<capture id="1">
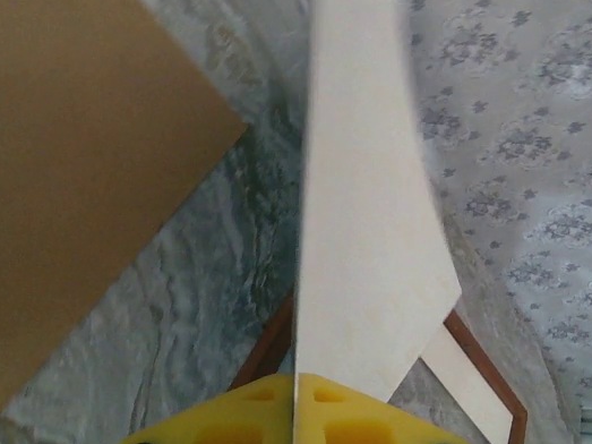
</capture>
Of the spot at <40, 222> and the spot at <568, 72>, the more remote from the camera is the spot at <568, 72>.
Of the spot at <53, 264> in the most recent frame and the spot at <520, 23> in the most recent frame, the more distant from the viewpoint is the spot at <520, 23> in the most recent frame.
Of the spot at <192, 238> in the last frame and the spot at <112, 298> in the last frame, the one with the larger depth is the spot at <192, 238> in the last frame.
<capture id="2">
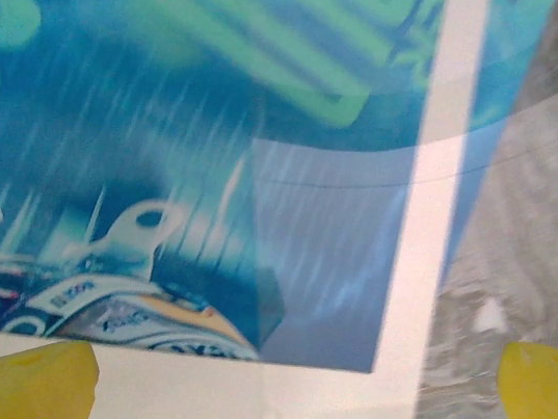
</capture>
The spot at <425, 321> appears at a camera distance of 17.7cm.
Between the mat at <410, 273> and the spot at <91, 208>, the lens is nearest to the spot at <91, 208>.
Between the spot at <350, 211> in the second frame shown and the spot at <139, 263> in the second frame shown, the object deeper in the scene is the spot at <350, 211> in the second frame shown.
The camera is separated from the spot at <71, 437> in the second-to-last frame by 20.6cm.
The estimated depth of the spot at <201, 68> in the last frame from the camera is 14.3cm.
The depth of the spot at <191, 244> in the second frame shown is 14.2cm.
